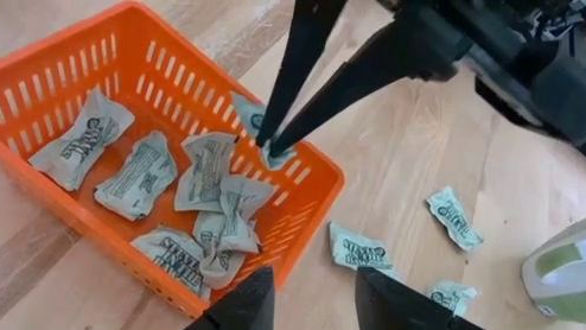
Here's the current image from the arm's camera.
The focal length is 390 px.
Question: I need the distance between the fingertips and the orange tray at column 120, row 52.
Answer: 182 millimetres

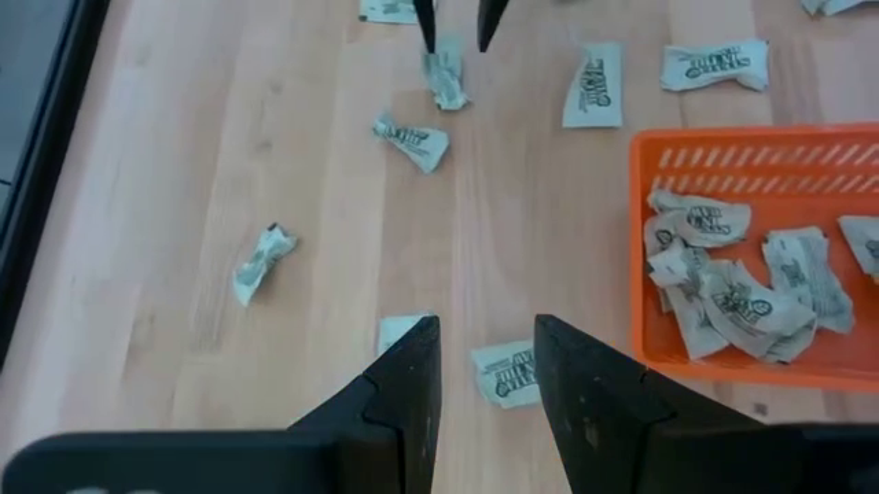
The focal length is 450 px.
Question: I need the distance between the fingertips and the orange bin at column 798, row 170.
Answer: 207 millimetres

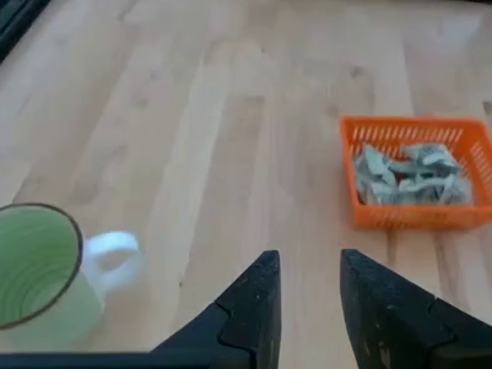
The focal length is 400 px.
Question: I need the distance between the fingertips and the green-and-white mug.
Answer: 276 millimetres

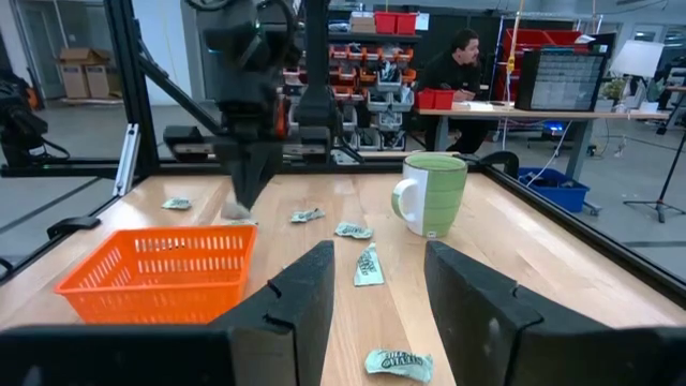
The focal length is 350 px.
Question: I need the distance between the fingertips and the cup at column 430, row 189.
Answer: 360 millimetres

